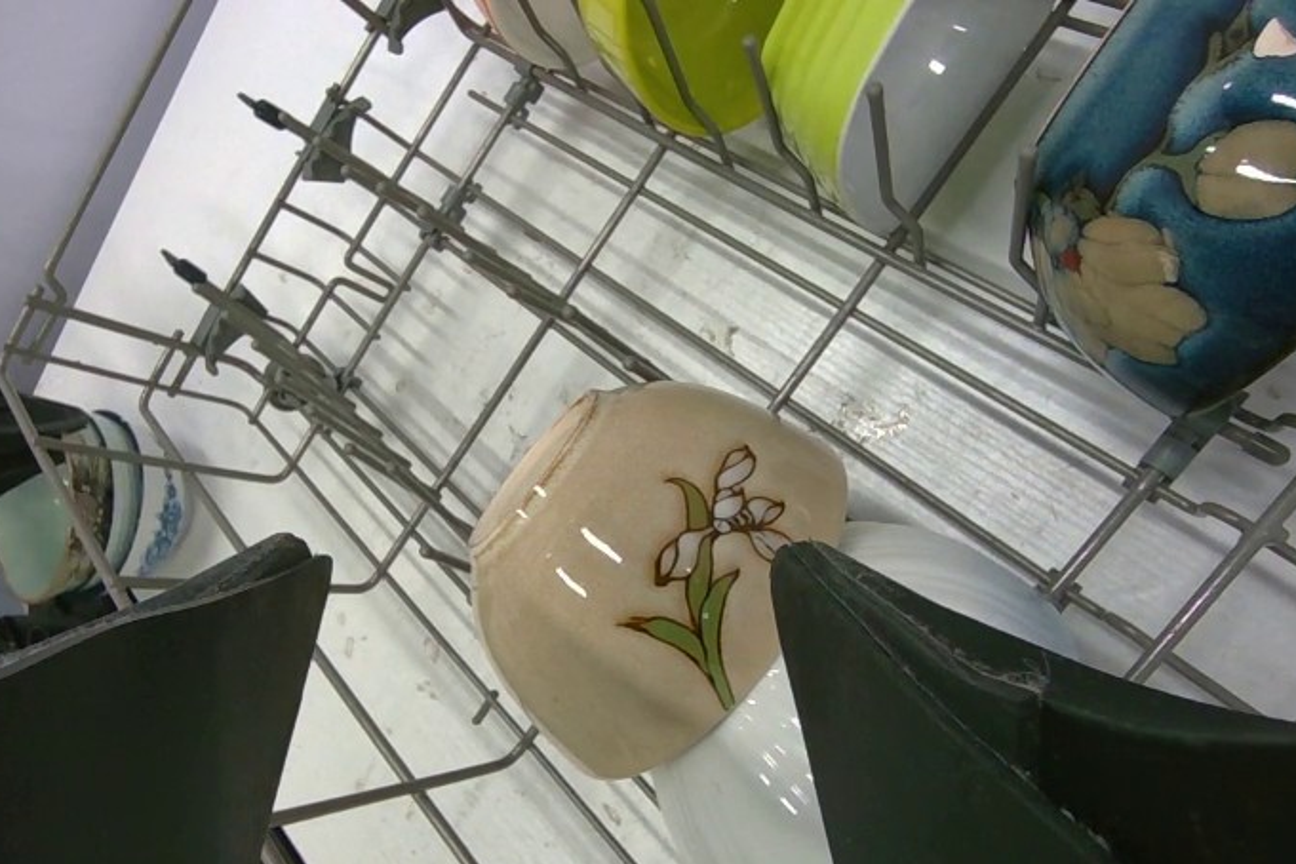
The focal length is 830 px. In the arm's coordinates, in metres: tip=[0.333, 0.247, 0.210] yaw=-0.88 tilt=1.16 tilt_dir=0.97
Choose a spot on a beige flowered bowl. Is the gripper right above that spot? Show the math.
Beige flowered bowl: at (653, 569)
Spot straight below the gripper: (658, 570)
Error right in the picture ≈ -0.001 m
Error up in the picture ≈ 0.001 m
Picture right, in the arm's axes = (cos(yaw), sin(yaw)) = (cos(-0.88), sin(-0.88)) = (0.637, -0.771)
Picture up, in the arm's axes = (-sin(yaw), cos(yaw)) = (0.771, 0.637)
Move = error right · picture right + error up · picture up = -0.001 · (0.637, -0.771) + 0.001 · (0.771, 0.637) = (0.000, 0.001) m
Goal = tip + move = (0.333, 0.247) + (0.000, 0.001) = (0.333, 0.248) m
Distance to move = √(0.000² + 0.001²) = 0.001 m
Lined up (within 0.02 m)? 0.001 < 0.02, so yes
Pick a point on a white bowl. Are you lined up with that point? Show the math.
White bowl: at (788, 800)
Spot straight below the gripper: (658, 570)
Error right in the picture ≈ 0.022 m
Error up in the picture ≈ -0.050 m
Picture right, in the arm's axes = (cos(yaw), sin(yaw)) = (cos(-0.88), sin(-0.88)) = (0.637, -0.771)
Picture up, in the arm's axes = (-sin(yaw), cos(yaw)) = (0.771, 0.637)
Move = error right · picture right + error up · picture up = 0.022 · (0.637, -0.771) + (-0.050) · (0.771, 0.637) = (-0.025, -0.049) m
Goal = tip + move = (0.333, 0.247) + (-0.025, -0.049) = (0.308, 0.198) m
Distance to move = √((-0.025)² + (-0.049)²) = 0.055 m
Lined up (within 0.02 m)? 0.055 ≥ 0.02, so no
